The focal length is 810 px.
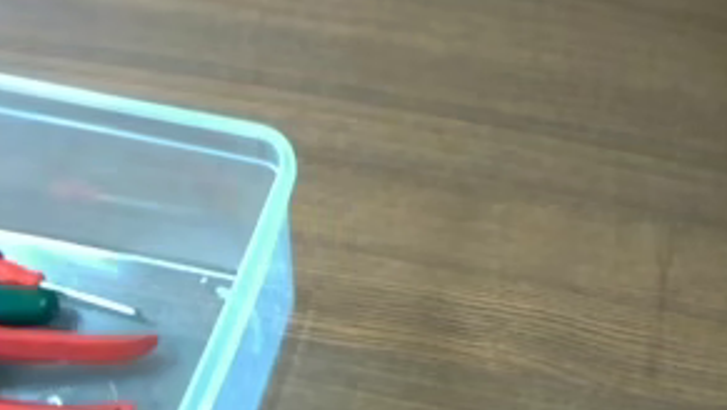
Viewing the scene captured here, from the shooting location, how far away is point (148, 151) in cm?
34.4

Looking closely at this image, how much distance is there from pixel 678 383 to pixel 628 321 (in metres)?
0.038

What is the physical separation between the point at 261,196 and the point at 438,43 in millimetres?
206

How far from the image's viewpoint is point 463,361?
36.4 centimetres

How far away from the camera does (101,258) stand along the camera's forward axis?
1.343ft

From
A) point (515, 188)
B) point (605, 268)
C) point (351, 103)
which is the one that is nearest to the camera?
point (605, 268)

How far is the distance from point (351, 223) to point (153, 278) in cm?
9.6

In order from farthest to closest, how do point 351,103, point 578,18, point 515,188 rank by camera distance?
point 578,18 > point 351,103 > point 515,188

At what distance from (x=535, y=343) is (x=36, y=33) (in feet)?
1.121

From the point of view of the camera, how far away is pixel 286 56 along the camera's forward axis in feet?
1.622

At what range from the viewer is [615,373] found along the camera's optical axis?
0.355 metres

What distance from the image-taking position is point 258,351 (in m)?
0.364

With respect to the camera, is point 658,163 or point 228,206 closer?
point 228,206

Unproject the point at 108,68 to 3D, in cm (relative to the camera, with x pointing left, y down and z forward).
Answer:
(13.9, -7.5, 49.2)

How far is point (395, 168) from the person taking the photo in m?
0.437

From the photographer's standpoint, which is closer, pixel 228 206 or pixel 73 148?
pixel 228 206

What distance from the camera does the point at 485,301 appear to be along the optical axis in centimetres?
38.4

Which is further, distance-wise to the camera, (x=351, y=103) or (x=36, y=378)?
(x=351, y=103)

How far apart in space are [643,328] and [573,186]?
3.60 inches

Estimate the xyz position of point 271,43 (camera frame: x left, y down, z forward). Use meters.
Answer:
(0.052, -0.094, 0.501)

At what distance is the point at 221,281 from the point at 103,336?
0.057m

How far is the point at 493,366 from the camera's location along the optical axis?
1.185ft

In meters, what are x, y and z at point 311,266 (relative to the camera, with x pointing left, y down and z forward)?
(0.024, 0.030, 0.401)
